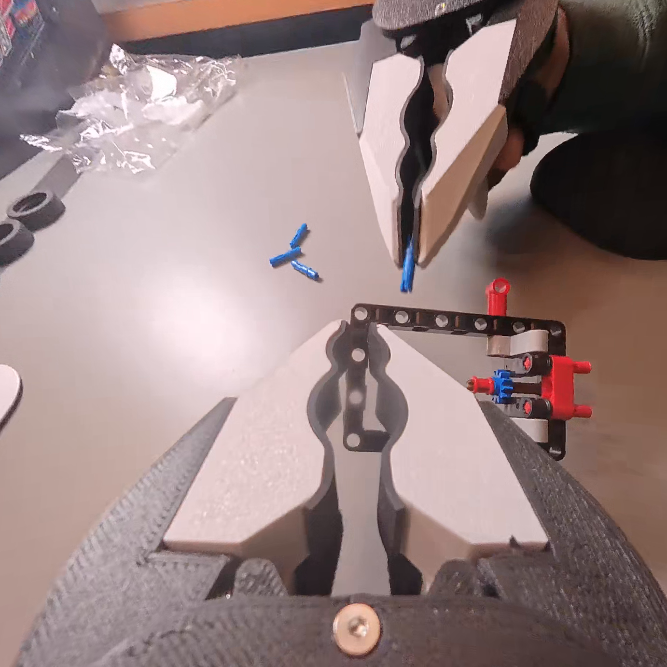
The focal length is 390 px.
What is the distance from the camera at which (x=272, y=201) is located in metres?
0.34

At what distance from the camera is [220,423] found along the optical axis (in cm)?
8.9

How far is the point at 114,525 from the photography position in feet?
0.22

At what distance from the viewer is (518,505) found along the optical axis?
6.6 cm

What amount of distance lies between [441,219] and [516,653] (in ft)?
0.45

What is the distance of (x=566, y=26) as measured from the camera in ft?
0.73

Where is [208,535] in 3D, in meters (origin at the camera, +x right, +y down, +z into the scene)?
(-0.021, 0.034, 0.064)

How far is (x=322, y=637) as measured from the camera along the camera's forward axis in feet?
0.15

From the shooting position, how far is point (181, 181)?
1.279 ft

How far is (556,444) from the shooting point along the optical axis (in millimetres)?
133

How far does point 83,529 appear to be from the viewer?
189 mm

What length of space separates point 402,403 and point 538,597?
0.158 feet

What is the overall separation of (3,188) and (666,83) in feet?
1.93

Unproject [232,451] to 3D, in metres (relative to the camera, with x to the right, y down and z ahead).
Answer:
(-0.021, 0.025, 0.081)

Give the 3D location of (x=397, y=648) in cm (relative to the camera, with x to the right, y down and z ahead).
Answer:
(0.8, 3.9, 4.5)
